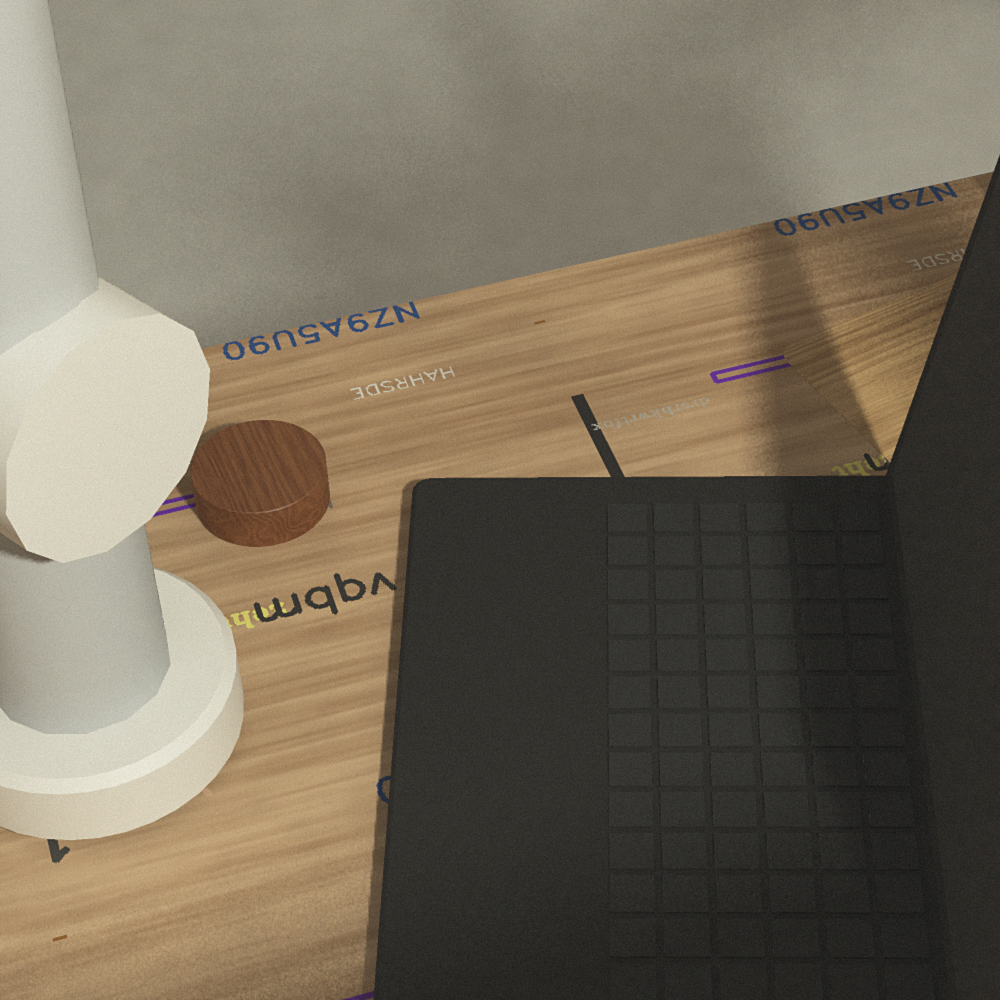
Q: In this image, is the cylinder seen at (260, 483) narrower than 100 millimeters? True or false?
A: True
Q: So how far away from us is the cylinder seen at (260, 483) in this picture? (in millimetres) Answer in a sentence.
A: The camera's distance to the cylinder seen at (260, 483) comes out to 1023 millimeters.
